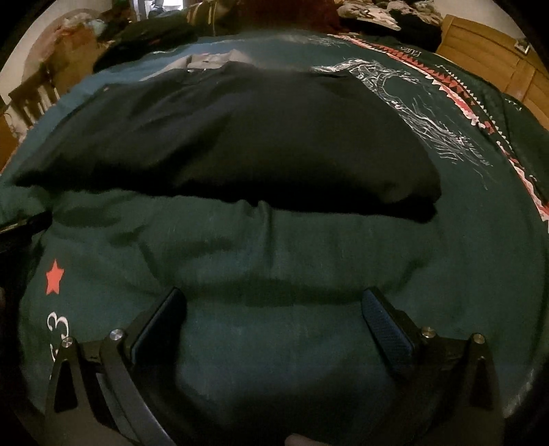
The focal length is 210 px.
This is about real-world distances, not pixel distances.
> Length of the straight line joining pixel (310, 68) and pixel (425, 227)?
It comes to 13.5 inches.
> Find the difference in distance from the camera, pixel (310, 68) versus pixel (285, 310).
8.0 inches farther.
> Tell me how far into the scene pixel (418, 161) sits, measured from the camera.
4.5 inches from the camera.
